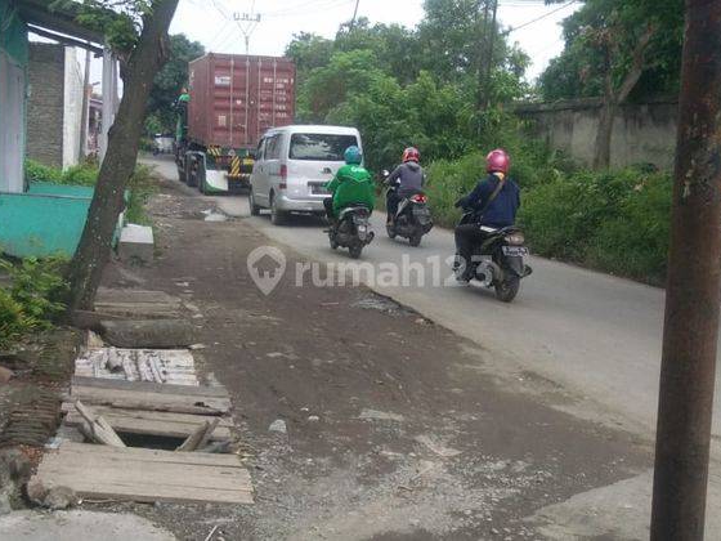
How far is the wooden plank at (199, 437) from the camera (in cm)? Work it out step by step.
Edge pixels: (181, 451), (215, 419)
Real size ≈ 25.1 cm
Apparent size = sqrt((215 - 181)^2 + (451 - 419)^2) = 47 px
Focal length ≈ 920 px
Distance = focal length * real size / apparent size = 920 * 25.1 / 47 = 491.3 cm
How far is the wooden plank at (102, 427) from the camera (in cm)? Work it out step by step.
Edge pixels: (74, 401), (126, 447)
Real size ≈ 36.6 cm
Apparent size = sqrt((126 - 74)^2 + (447 - 401)^2) = 69 px
Distance = focal length * real size / apparent size = 920 * 36.6 / 69 = 488.0 cm
